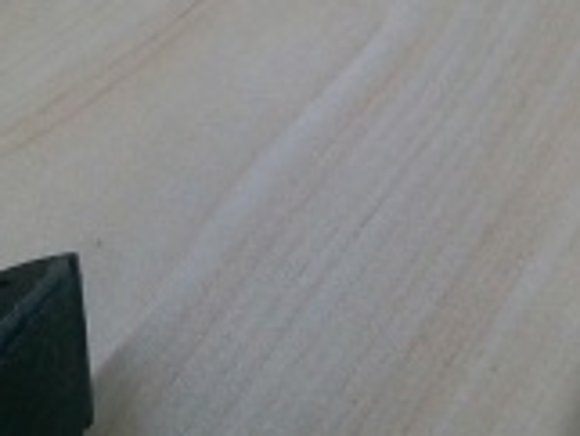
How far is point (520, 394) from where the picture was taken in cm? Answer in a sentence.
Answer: In this image, the depth of point (520, 394) is roughly 10.2 centimetres.
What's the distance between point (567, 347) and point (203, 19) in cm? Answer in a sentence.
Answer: Measured point to point, point (567, 347) and point (203, 19) are 8.1 centimetres apart.
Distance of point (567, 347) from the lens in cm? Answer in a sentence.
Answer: The range from the camera to point (567, 347) is 10.5 centimetres.
